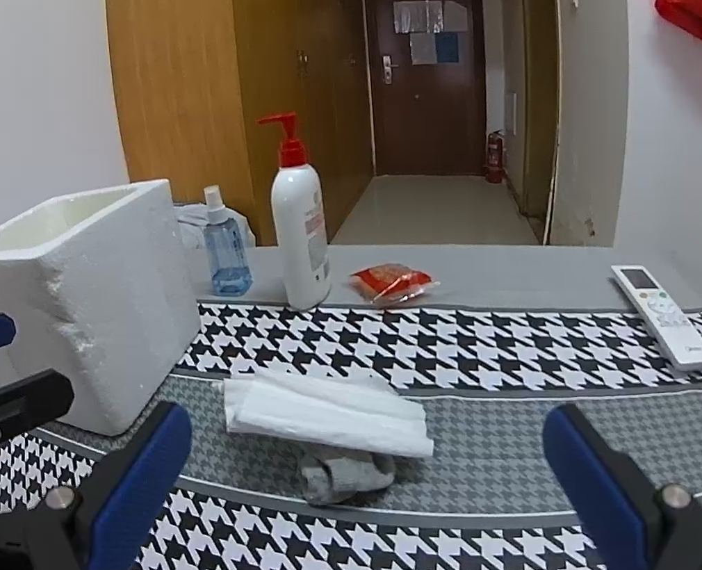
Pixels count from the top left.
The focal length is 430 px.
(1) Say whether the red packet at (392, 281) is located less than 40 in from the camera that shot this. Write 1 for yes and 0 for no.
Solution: 1
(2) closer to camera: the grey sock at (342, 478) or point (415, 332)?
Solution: The grey sock at (342, 478)
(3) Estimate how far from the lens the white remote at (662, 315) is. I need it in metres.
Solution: 0.335 m
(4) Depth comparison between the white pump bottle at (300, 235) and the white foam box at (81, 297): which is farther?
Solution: The white pump bottle
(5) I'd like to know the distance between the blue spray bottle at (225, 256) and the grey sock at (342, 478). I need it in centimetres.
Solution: 32.1 cm
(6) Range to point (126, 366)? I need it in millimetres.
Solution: 304 mm
